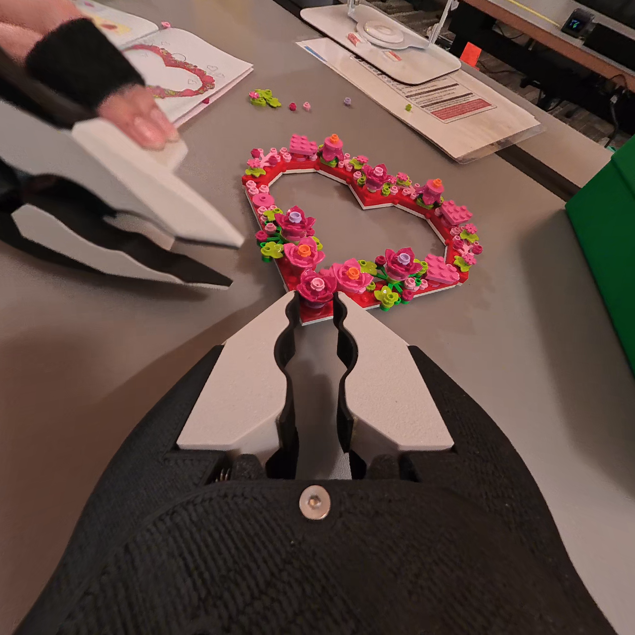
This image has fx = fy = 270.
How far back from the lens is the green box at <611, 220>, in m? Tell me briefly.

The green box at <611, 220> appears at a camera distance of 0.235 m.

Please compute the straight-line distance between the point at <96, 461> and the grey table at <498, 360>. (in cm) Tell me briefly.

The straight-line distance between the point at <96, 461> and the grey table at <498, 360> is 24.3 cm.

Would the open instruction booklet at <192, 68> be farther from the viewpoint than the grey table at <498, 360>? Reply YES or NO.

YES

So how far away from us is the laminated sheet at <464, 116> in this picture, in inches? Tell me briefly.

From where the picture was taken, the laminated sheet at <464, 116> is about 13.3 in away.

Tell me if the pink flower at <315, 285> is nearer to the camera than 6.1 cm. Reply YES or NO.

NO

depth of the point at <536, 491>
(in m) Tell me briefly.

The point at <536, 491> is at a depth of 0.056 m.

